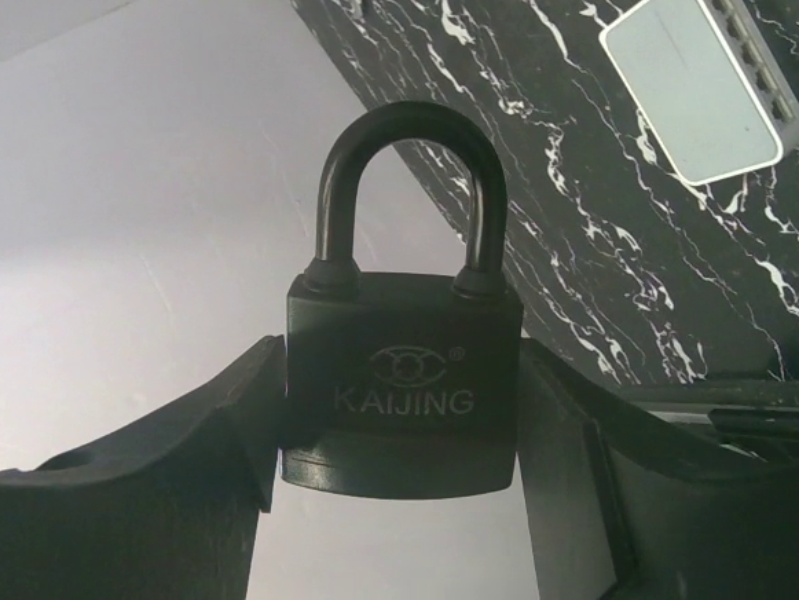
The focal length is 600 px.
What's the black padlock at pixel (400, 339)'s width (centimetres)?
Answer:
5.0 centimetres wide.
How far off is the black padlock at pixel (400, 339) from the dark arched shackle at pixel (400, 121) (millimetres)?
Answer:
Roughly 45 millimetres.
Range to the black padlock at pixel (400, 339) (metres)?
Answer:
That's 0.128 metres.
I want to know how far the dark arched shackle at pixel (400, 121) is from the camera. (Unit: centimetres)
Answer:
Roughly 12.2 centimetres.
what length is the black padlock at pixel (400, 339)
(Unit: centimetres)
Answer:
Maybe 8.8 centimetres.
